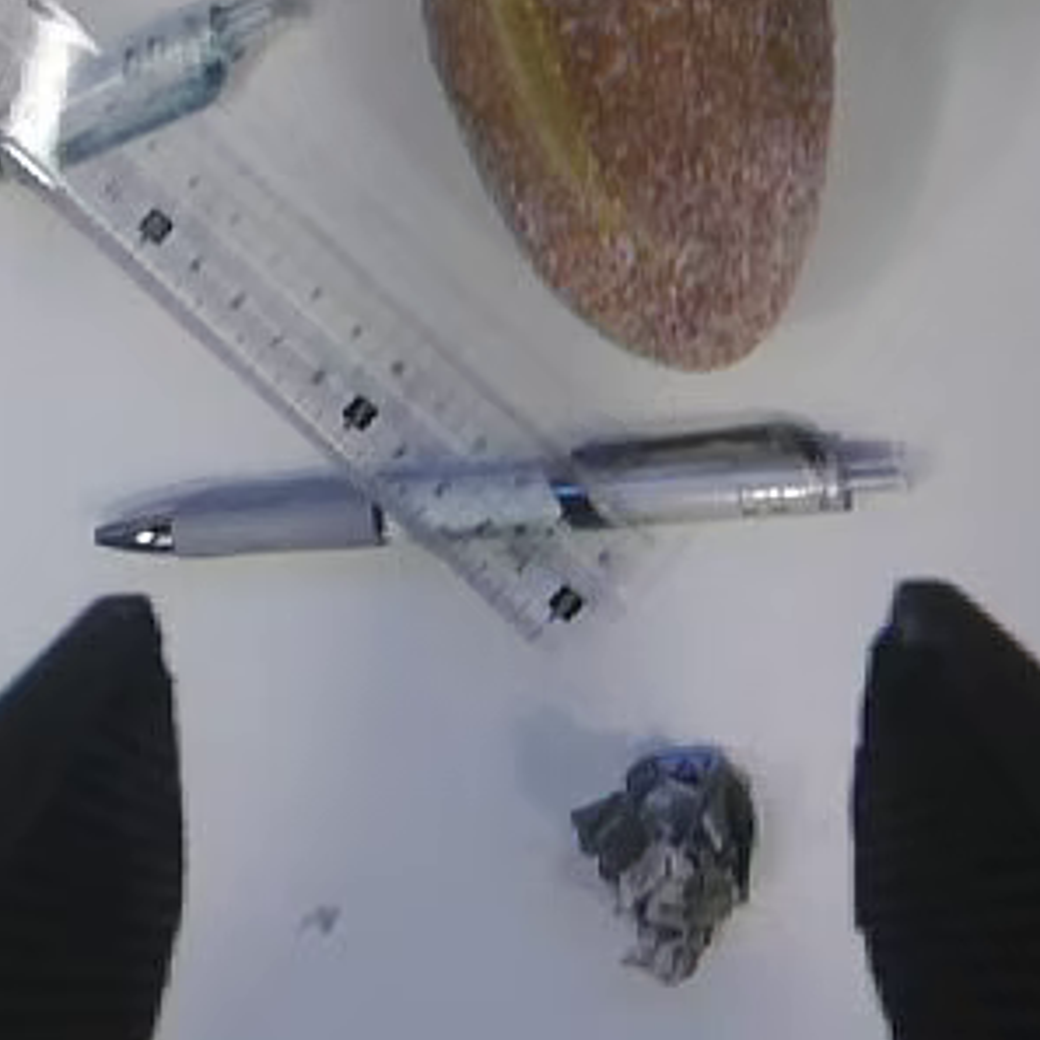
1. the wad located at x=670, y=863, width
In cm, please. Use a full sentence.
The physical width of the wad located at x=670, y=863 comes out to 2.9 cm.
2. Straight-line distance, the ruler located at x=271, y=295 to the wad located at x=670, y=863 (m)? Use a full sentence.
The ruler located at x=271, y=295 and the wad located at x=670, y=863 sit about 0.121 m from each other.
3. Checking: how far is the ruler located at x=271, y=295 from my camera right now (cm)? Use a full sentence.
Along the camera's viewing axis, the ruler located at x=271, y=295 is 31.0 cm out.
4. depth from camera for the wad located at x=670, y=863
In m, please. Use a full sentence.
The wad located at x=670, y=863 lies at roughly 0.293 m from the camera.
